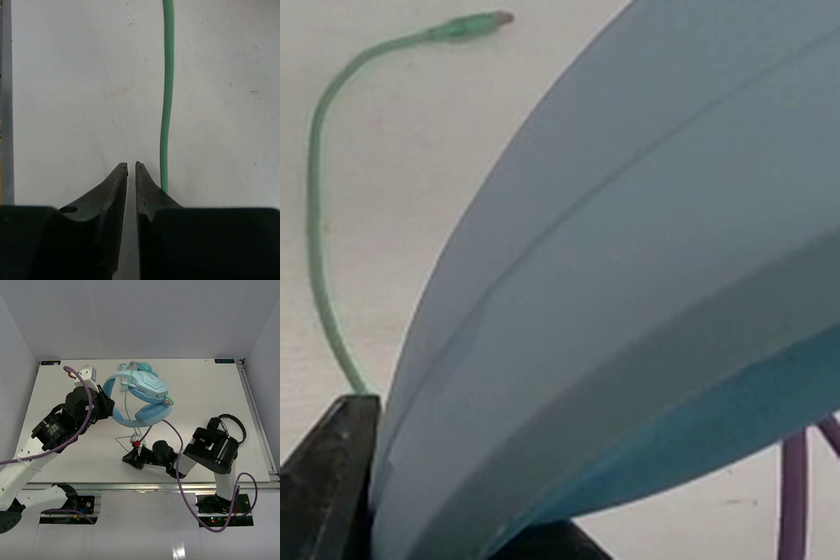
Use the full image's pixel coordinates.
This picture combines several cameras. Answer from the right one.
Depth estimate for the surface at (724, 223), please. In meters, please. Roughly 0.069 m.
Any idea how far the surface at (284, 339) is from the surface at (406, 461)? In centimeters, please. Estimated: 38.3 cm.
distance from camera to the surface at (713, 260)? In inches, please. 2.7 in, roughly.
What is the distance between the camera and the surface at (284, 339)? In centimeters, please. 46.0 cm from the camera.
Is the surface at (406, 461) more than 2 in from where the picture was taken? Yes.
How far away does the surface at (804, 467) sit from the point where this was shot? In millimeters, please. Somewhere near 572 mm.
